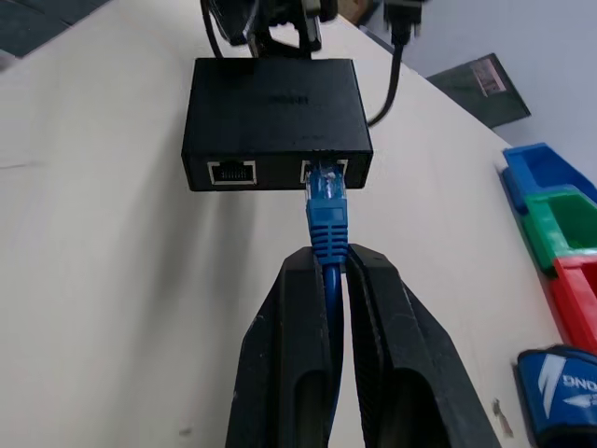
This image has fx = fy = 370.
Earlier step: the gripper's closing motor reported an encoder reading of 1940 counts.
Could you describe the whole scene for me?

A dark two-fingered gripper reaches in from the bottom and holds a blue network cable at one of two ports on a black box. The box sits over a pale surface, with dark equipment and a black cable behind it. Blue, green and red plastic bins line the right side, with a blue object with white lettering below them.

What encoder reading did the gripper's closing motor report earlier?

It reported 1940 counts.

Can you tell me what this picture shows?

A black gripper holds a blue network cable at a port on a small black box, above a pale work surface.

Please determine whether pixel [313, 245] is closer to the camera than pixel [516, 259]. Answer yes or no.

yes

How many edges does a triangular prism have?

Nine edges

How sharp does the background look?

Somewhat soft and blurry

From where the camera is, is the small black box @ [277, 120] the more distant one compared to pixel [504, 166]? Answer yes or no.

no

